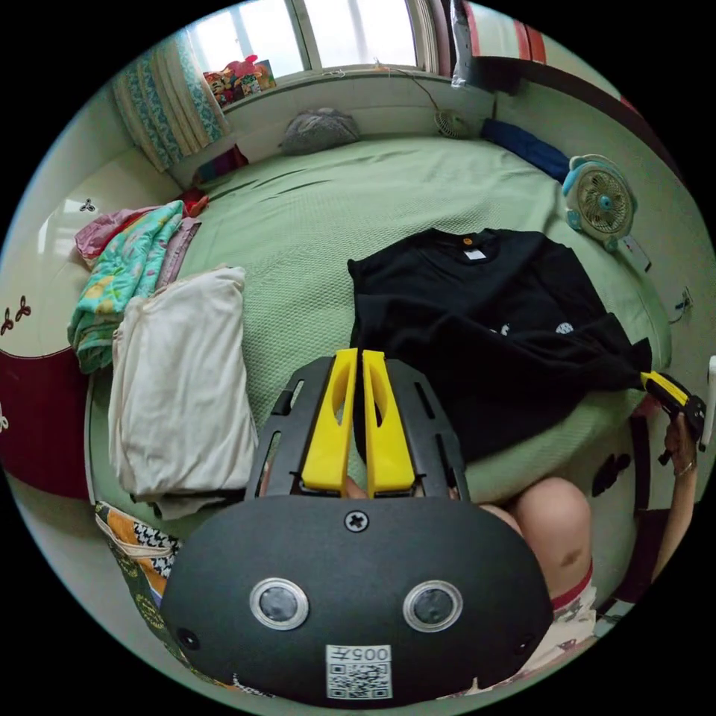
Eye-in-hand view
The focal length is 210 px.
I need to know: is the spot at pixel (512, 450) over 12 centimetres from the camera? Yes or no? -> yes
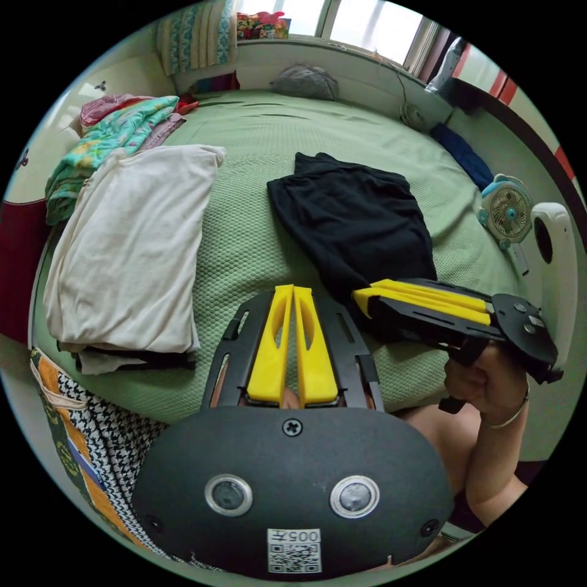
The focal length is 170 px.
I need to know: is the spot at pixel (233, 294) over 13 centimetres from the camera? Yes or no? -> yes
